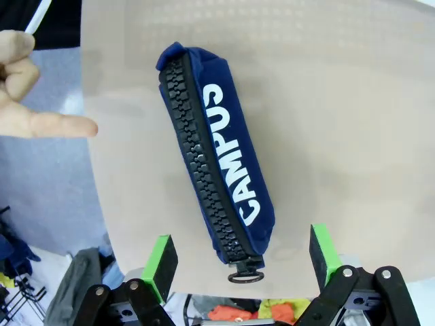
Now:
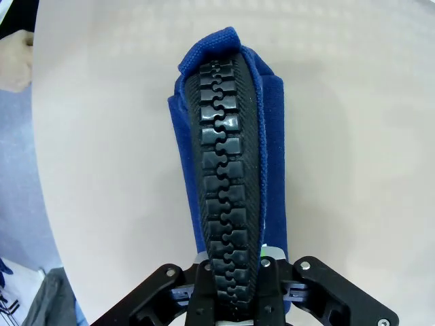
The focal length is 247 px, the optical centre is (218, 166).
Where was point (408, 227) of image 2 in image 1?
[368, 170]
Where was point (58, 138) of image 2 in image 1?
[104, 110]
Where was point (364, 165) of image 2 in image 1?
[319, 117]
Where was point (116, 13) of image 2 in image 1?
[141, 24]
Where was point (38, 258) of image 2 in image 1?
[66, 242]
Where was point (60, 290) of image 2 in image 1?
[87, 269]
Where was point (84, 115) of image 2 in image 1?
[123, 93]
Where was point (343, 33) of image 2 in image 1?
[295, 26]
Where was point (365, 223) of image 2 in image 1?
[327, 163]
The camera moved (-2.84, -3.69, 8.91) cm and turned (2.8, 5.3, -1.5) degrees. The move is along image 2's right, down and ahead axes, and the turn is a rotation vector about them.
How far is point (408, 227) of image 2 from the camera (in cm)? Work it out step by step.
Match in image 1: (368, 170)
Lens distortion: too large to triangulate
Depth ≈ 18.2 cm
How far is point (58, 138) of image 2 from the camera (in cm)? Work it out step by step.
Match in image 1: (104, 110)
Lens distortion: too large to triangulate
Depth ≈ 18.2 cm
